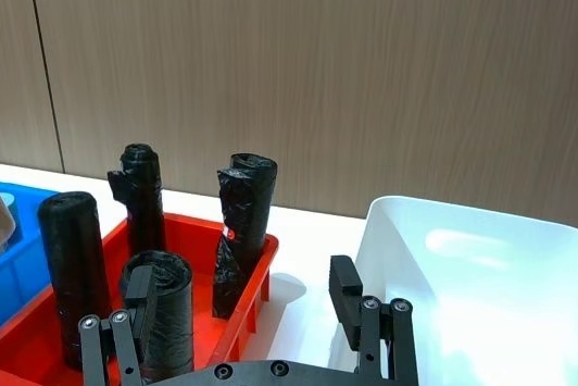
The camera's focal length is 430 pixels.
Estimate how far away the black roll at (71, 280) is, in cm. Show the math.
True size ≈ 4.2 cm
Opposite edges: (52, 283), (106, 275)
Size in pixels = sqrt((106 - 52)^2 + (283 - 275)^2) = 55 px
Distance = focal length * true size / size in pixels = 430 * 4.2 / 55 = 32.8 cm
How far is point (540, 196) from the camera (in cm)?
53.0
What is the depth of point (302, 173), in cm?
61.9
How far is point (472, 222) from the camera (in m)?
0.41
